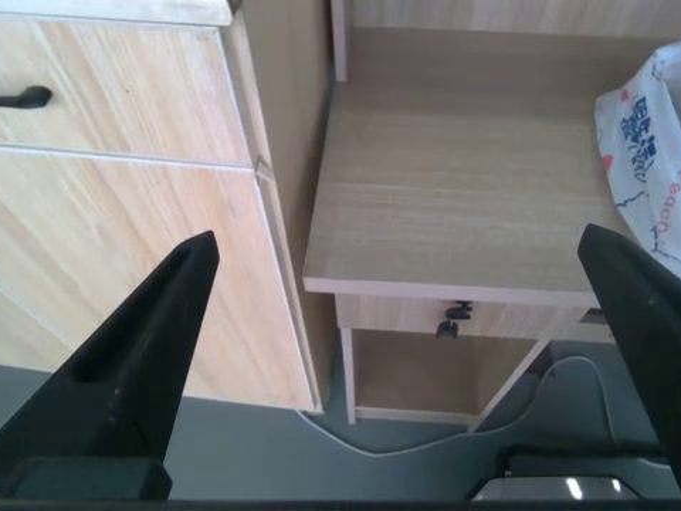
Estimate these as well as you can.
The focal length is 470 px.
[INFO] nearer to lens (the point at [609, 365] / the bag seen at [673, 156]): the bag seen at [673, 156]
